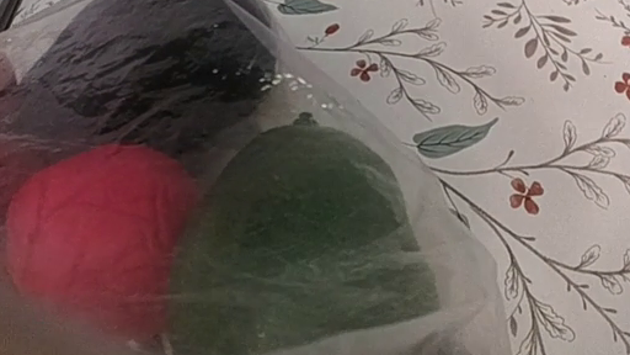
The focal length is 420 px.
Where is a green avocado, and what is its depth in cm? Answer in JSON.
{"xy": [297, 245], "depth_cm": 12.1}
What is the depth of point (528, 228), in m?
0.126
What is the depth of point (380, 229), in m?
0.124
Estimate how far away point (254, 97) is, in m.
0.163
